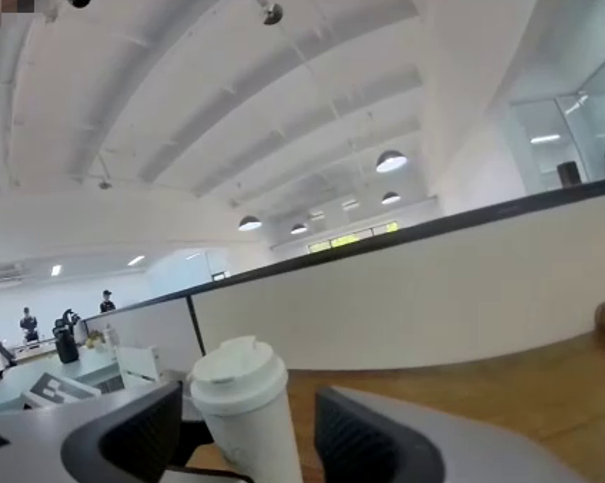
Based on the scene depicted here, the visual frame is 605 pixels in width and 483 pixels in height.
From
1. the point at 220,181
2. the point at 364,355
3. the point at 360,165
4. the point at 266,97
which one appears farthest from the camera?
the point at 360,165

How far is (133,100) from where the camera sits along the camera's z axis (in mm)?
1952

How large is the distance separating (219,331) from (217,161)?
14.448 ft

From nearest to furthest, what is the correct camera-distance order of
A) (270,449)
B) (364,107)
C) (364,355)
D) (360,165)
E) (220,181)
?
(270,449)
(364,355)
(364,107)
(220,181)
(360,165)

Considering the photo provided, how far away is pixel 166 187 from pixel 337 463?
17.370 ft

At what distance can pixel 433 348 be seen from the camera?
1.330ft

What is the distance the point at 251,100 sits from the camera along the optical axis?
3.149 meters

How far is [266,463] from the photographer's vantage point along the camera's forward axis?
0.122 metres

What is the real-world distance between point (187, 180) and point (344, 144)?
3.619 m

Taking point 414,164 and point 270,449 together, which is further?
point 414,164

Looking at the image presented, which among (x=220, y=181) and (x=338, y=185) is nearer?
(x=220, y=181)

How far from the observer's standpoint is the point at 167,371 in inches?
28.58

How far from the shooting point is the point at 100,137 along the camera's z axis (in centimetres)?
214.4

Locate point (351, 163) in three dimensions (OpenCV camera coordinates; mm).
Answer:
(1283, -1991, 5590)

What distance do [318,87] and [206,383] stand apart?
4.254 meters

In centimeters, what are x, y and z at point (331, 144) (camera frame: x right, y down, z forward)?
(70.4, -216.7, 486.0)

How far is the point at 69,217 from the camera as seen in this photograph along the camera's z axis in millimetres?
2357

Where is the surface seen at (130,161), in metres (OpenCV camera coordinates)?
(-2.942, -1.589, 3.029)

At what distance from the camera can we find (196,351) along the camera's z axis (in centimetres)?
65.4

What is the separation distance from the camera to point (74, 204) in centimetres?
248.5

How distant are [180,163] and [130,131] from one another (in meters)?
1.250

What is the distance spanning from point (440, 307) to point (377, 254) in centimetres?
16.7

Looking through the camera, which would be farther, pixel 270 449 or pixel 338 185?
pixel 338 185
